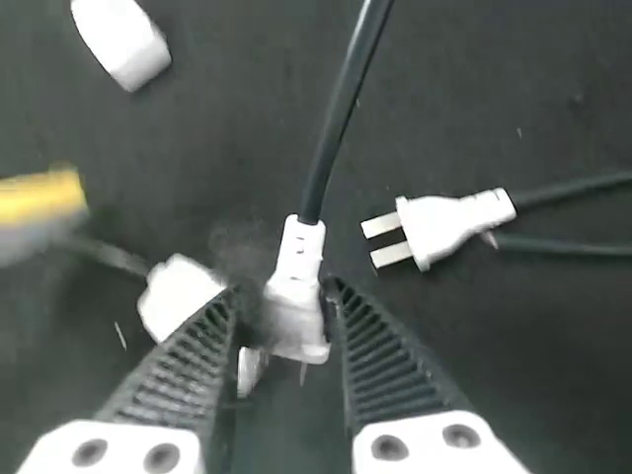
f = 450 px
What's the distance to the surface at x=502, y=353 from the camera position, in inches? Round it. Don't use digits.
Six inches
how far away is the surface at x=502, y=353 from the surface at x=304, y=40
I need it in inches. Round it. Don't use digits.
Six inches
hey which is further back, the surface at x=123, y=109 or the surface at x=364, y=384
The surface at x=123, y=109
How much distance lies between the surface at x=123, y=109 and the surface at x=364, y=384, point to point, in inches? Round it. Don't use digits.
Seven inches
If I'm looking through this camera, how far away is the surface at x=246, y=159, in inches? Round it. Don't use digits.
Eight inches
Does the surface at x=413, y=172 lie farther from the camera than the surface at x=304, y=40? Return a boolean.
False
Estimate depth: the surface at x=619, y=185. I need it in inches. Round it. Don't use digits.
Six inches
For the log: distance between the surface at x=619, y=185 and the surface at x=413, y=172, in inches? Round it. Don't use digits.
Three inches
